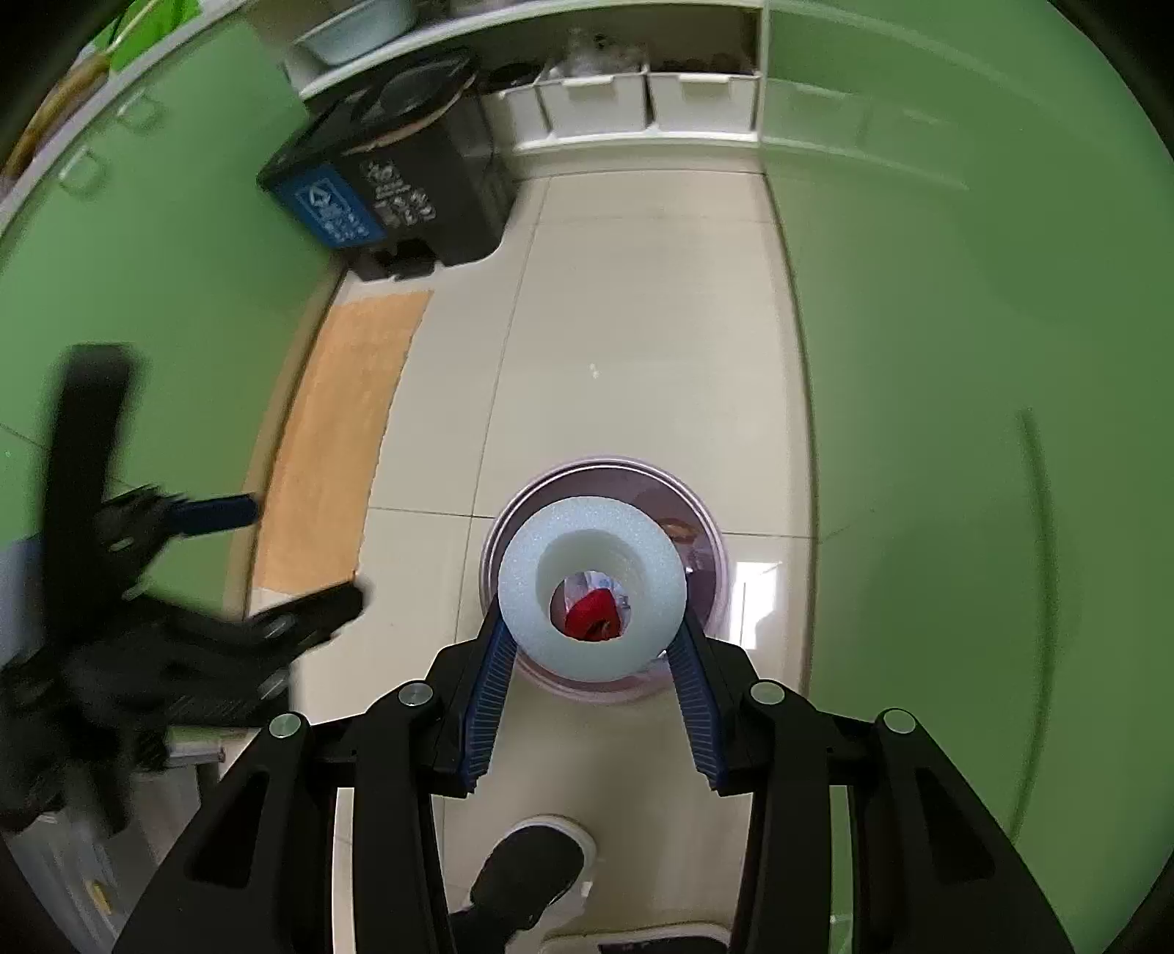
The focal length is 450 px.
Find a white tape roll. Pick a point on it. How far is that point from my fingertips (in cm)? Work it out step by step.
Where the fingertips would meet: pixel (595, 622), depth ≈ 12.9 cm
White tape roll: pixel (577, 534), depth ≈ 10.8 cm
Forward = object depth - fingertip depth = 10.8 - 12.9 = -2.1 cm
Right of the fingertips ≈ -0.5 cm
Down from the fingertips ≈ -2.8 cm
Straight-line distance = sqrt(forward^2 + right^2 + down^2) = sqrt((-2.1)^2 + (-0.5)^2 + (-2.8)^2) = 3.5 cm
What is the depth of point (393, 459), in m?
0.672
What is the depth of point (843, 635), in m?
0.367
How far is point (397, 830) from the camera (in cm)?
4.4
